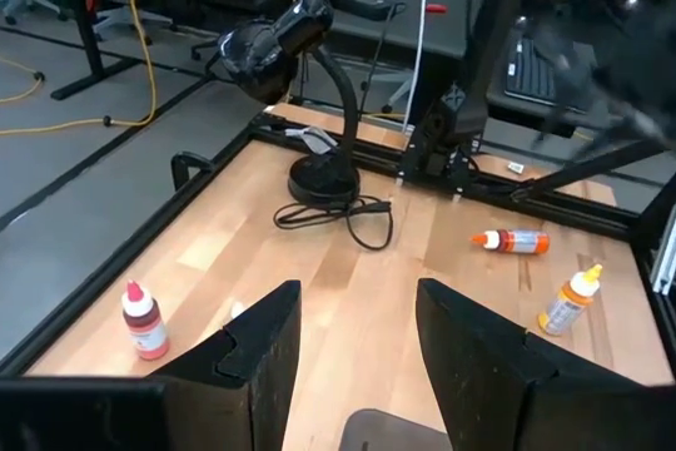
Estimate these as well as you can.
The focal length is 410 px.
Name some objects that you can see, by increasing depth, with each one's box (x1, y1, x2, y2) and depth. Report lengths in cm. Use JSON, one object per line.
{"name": "red glue bottle", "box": [121, 281, 169, 361], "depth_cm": 42.7}
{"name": "yellow glue bottle", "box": [537, 264, 602, 336], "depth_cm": 48.7}
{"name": "black desk lamp", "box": [219, 0, 359, 209], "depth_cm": 57.7}
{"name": "orange glue bottle", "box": [471, 229, 550, 254], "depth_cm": 63.4}

